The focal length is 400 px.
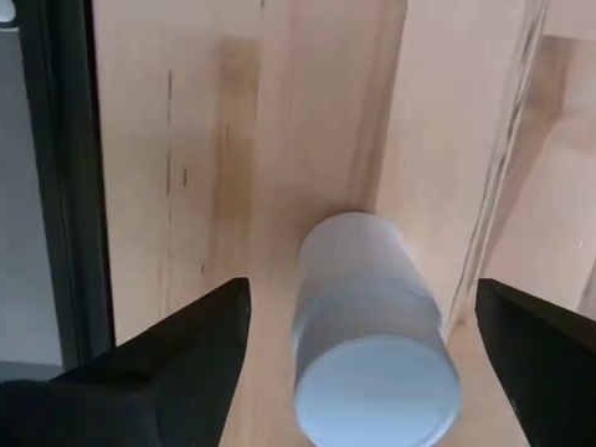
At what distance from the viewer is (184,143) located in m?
0.139

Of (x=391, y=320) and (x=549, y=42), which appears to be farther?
(x=549, y=42)

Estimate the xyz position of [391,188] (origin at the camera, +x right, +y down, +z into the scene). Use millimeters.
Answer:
(33, -13, 140)

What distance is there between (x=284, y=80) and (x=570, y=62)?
0.307 ft

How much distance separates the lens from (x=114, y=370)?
0.063 m

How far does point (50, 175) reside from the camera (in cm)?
14.4

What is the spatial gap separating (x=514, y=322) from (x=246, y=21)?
113mm

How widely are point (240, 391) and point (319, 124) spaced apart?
115 millimetres

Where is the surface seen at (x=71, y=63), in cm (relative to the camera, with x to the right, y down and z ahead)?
(-7.1, -5.0, 13.2)

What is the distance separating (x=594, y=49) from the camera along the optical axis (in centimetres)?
12.2

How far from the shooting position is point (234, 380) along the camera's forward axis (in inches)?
3.72

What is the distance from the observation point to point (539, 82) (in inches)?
4.97

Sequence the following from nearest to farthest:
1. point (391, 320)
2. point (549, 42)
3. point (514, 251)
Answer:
point (391, 320) → point (549, 42) → point (514, 251)

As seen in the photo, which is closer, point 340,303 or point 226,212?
point 340,303

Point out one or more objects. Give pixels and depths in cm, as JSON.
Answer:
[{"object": "black frame rail", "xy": [57, 186], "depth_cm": 14.5}, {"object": "white cylindrical bottle", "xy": [369, 329], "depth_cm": 7.9}]

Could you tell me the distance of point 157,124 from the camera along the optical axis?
0.451 feet

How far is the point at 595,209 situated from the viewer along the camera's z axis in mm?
139

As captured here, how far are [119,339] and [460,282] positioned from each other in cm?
13.6
